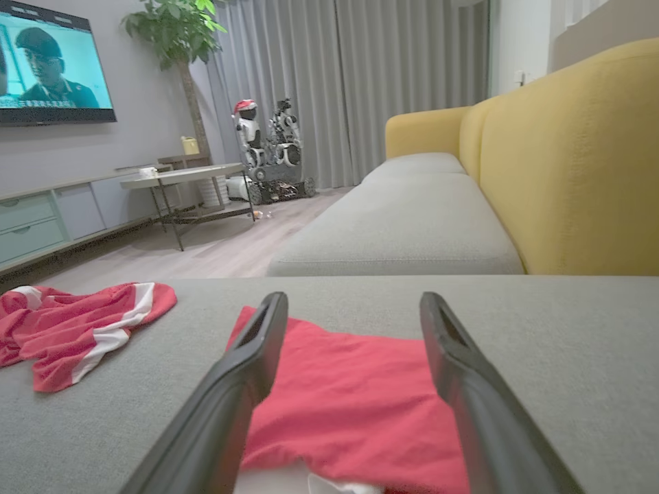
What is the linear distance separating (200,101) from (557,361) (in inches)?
164.91

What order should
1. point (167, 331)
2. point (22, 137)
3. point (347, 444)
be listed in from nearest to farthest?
1. point (347, 444)
2. point (167, 331)
3. point (22, 137)

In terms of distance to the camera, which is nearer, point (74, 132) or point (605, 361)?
point (605, 361)

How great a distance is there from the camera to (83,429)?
290 mm

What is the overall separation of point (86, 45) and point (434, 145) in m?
2.672

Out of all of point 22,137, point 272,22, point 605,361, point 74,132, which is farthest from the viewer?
point 272,22

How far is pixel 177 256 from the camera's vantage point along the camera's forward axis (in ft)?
7.029

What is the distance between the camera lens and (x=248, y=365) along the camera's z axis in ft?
0.266

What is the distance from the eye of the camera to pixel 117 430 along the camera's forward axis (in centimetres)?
28.2

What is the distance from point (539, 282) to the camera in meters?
0.427

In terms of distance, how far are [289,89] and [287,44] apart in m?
0.425

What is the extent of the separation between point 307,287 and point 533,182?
0.505m

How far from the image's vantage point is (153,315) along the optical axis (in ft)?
1.503

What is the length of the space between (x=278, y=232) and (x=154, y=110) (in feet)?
6.189

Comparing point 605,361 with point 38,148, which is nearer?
point 605,361

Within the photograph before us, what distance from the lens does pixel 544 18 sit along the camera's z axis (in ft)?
5.205

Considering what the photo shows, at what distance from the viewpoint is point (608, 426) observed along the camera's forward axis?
0.685 ft

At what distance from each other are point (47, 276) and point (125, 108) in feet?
5.188

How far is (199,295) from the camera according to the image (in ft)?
1.736

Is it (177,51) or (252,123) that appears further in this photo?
(252,123)

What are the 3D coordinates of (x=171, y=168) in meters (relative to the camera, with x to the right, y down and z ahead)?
(-1.296, -0.640, 2.905)

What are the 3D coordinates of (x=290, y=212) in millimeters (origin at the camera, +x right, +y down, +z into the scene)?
(-335, -291, 2960)

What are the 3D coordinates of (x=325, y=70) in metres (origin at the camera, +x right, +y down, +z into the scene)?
(-0.034, -1.854, 3.711)
